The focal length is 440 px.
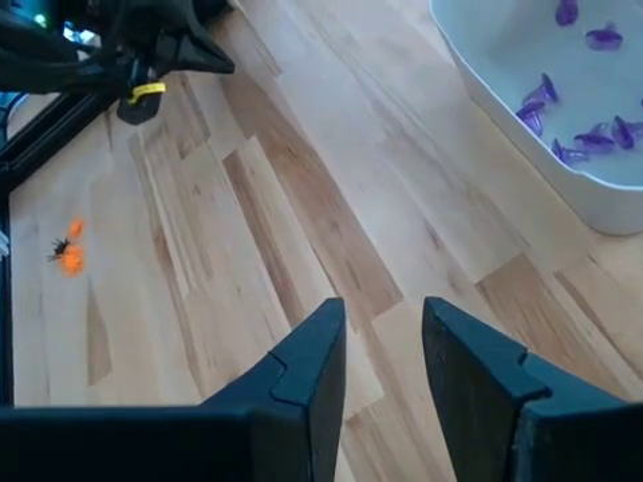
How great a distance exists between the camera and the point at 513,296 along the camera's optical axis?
0.269 meters

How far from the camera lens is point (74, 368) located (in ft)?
1.439

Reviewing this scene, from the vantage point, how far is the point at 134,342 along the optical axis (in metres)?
0.413

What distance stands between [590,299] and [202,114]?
0.415 meters

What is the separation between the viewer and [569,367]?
241 millimetres

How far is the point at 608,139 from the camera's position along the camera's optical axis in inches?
10.55

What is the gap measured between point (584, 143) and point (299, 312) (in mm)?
234

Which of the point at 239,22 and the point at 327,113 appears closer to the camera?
the point at 327,113

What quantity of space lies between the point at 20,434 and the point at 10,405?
544mm

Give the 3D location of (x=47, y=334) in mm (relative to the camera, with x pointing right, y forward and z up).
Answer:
(-291, 478, -99)

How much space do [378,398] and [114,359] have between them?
0.871ft

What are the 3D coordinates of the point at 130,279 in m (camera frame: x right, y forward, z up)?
(-0.190, 0.446, -0.038)

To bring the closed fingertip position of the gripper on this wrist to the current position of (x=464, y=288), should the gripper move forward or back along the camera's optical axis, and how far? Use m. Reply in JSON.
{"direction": "forward", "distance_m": 0.177}

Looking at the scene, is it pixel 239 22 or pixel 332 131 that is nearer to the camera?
pixel 332 131

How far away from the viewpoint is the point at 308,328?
85 millimetres

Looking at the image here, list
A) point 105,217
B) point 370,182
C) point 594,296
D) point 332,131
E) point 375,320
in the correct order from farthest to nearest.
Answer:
point 105,217, point 332,131, point 370,182, point 375,320, point 594,296

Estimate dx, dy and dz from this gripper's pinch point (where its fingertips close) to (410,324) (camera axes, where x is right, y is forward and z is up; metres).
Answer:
(0.044, 0.187, -0.039)

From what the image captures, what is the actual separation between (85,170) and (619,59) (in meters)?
0.573

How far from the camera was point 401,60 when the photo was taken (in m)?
0.382

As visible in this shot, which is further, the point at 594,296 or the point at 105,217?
the point at 105,217

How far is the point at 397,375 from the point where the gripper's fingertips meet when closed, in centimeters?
19.5

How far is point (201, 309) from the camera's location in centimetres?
38.8

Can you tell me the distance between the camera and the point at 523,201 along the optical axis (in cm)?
28.7

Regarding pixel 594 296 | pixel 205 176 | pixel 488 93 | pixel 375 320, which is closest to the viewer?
pixel 594 296

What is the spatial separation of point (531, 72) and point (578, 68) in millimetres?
31

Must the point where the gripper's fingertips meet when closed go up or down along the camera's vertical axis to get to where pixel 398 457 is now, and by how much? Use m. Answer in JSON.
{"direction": "down", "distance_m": 0.117}

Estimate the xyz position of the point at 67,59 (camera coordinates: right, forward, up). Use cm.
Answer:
(-19.0, 33.7, 13.7)
